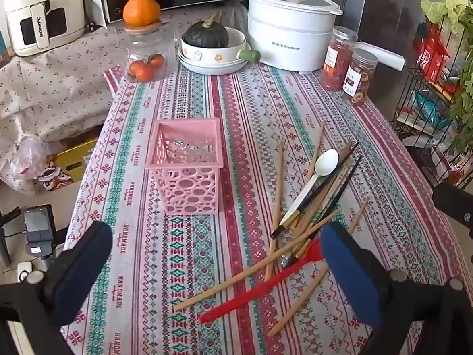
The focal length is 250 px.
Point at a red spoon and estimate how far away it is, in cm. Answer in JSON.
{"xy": [314, 255], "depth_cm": 26.4}
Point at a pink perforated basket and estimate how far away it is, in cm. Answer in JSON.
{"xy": [189, 182], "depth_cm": 26.6}
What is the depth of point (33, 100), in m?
0.529
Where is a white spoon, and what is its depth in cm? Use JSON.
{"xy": [327, 160], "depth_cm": 35.9}
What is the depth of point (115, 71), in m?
0.639
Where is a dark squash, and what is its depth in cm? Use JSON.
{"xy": [209, 33], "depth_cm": 49.9}
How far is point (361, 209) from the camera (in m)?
0.303
